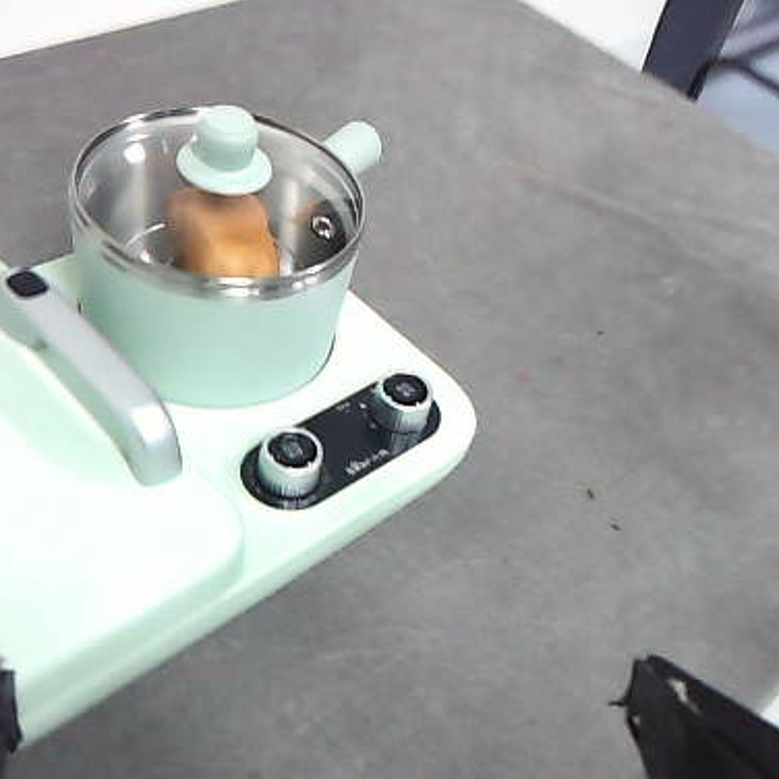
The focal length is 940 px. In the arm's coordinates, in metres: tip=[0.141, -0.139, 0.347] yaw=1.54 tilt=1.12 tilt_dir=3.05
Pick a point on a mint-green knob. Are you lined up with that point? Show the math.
Mint-green knob: at (222, 162)
Where the gripper would land, going straight down: below the picture
Offset right in the picture ≈ -0.035 m
Offset up in the picture ≈ 0.375 m
Picture right, in the arm's axes = (cos(yaw), sin(yaw)) = (cos(1.54), sin(1.54)) = (0.031, 1.000)
Picture up, in the arm's axes = (-sin(yaw), cos(yaw)) = (-1.000, 0.031)
Move = offset right × picture right + offset up × picture up = -0.035 × (0.031, 1.000) + 0.375 × (-1.000, 0.031) = (-0.376, -0.023) m
Target = tip + move = (0.141, -0.139) + (-0.376, -0.023) = (-0.235, -0.162) m
Distance to move = √((-0.376)² + (-0.023)²) = 0.377 m
Lined up (within 0.02 m)? 0.377 ≥ 0.02, so no
